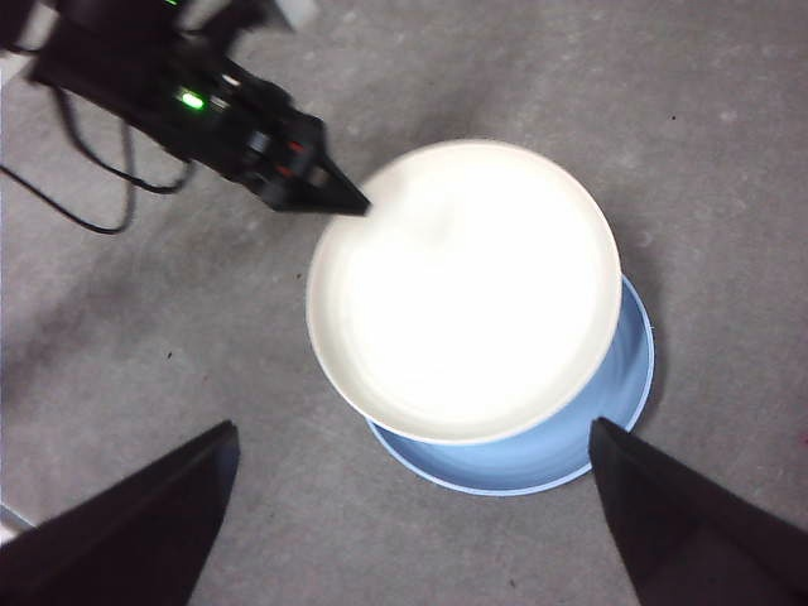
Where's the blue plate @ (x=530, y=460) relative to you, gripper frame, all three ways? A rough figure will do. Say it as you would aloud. right by seven centimetres, then down by fifteen centimetres, then forward by twenty centimetres
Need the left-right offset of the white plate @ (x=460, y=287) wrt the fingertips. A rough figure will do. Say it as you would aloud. right by three centimetres
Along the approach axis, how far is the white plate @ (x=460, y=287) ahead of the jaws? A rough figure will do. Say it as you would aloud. twenty-six centimetres
